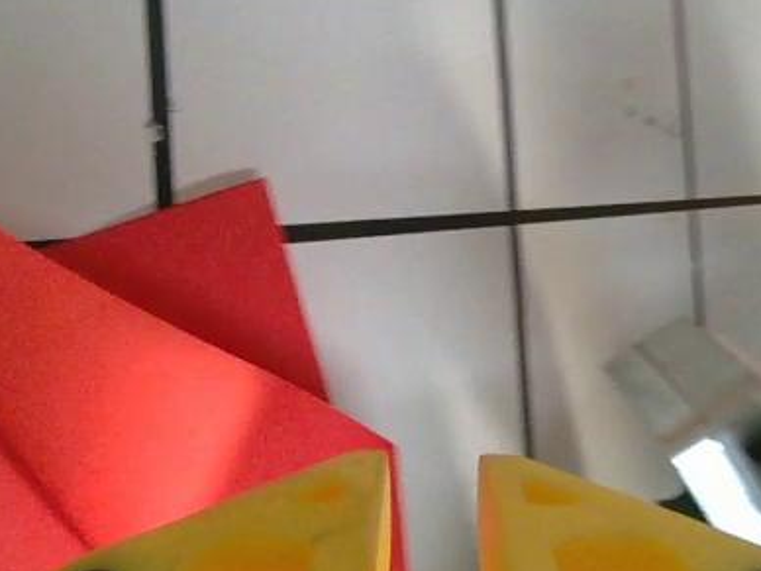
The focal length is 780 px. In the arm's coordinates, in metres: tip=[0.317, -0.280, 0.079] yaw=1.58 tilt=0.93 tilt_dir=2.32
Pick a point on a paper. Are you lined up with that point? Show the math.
Paper: at (32, 401)
Where the gripper would land, going straight down: (168, 422)
Offset right in the picture ≈ -0.024 m
Offset up in the picture ≈ 0.006 m
Picture right, in the arm's axes = (cos(yaw), sin(yaw)) = (cos(1.58), sin(1.58)) = (-0.009, 1.000)
Picture up, in the arm's axes = (-sin(yaw), cos(yaw)) = (-1.000, -0.009)
Move = offset right * picture right + offset up * picture up = -0.024 * (-0.009, 1.000) + 0.006 * (-1.000, -0.009) = (-0.006, -0.024) m
Target = tip + move = (0.317, -0.280) + (-0.006, -0.024) = (0.311, -0.304) m
Distance to move = sqrt((-0.006)^2 + (-0.024)^2) = 0.025 m
Lined up (within 0.02 m)? 0.025 >= 0.02, so no
